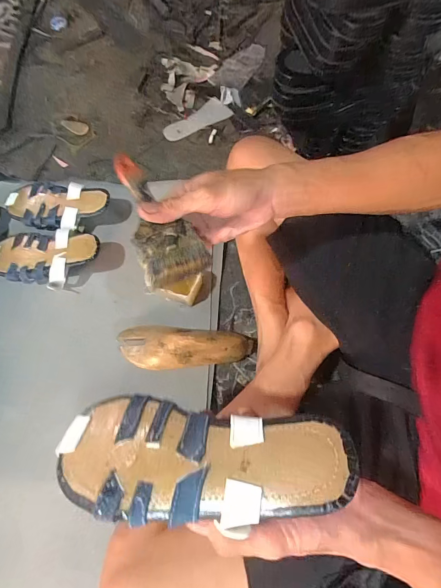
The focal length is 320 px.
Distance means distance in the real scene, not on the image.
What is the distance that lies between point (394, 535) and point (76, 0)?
1413 millimetres

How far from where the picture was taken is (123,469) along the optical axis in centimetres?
25.0

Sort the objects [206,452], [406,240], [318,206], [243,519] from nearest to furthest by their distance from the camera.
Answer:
1. [243,519]
2. [206,452]
3. [318,206]
4. [406,240]

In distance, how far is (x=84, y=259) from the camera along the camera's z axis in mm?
598

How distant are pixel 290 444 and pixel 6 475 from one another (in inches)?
20.81

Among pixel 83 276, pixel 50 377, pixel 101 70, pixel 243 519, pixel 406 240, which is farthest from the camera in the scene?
pixel 101 70

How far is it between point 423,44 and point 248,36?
56.8 centimetres

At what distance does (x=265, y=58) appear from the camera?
2.874 ft

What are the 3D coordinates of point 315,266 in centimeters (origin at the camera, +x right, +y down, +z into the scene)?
(14.9, -4.4, 50.7)

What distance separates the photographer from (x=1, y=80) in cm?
87.0

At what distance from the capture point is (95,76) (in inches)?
35.21

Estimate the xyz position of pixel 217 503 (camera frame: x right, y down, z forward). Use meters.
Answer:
(-0.002, 0.143, 0.220)

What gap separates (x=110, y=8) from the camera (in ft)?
3.308

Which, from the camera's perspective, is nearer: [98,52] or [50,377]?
[50,377]

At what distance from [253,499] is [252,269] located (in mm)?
378

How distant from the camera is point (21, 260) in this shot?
612 mm

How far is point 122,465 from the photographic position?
0.252 m

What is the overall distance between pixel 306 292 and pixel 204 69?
2.403 feet

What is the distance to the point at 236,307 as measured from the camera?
0.644 meters

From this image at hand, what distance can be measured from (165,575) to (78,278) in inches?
20.13

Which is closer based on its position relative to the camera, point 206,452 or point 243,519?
point 243,519

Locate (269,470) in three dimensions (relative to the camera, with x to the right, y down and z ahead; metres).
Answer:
(0.034, 0.122, 0.223)
